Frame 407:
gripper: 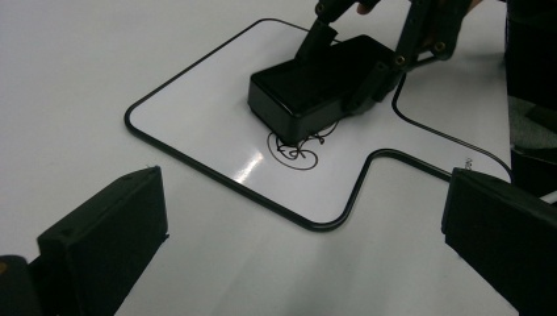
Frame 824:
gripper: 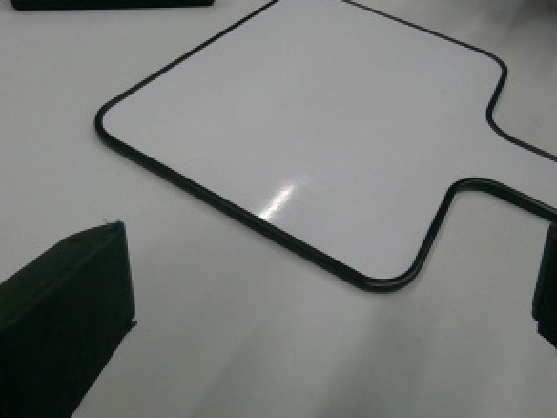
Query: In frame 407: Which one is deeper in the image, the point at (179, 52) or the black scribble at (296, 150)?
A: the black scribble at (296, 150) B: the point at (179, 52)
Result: B
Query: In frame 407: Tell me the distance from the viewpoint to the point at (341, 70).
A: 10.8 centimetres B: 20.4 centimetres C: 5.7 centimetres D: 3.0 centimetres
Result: B
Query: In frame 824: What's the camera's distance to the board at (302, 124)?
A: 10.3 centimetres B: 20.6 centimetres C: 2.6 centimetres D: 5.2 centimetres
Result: B
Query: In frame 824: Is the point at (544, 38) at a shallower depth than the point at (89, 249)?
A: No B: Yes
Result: A
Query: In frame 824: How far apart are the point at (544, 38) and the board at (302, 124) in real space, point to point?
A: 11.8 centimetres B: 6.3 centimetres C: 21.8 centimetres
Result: C
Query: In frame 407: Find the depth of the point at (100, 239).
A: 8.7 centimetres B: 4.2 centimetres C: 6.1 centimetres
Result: C
